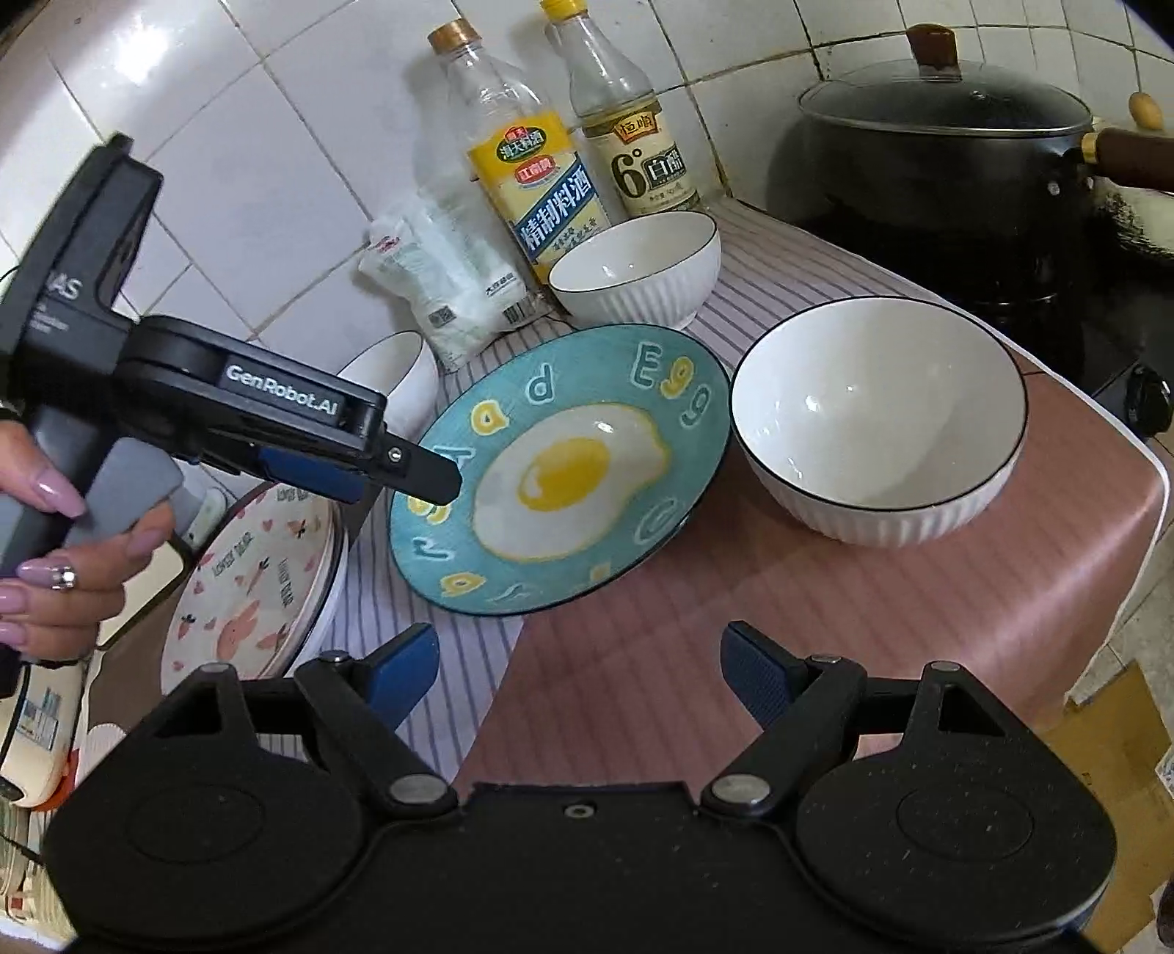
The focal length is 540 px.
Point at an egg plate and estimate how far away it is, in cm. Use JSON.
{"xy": [593, 442], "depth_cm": 29.9}
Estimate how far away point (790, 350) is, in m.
0.212
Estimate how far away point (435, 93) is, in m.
0.330
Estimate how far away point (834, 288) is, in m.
0.306
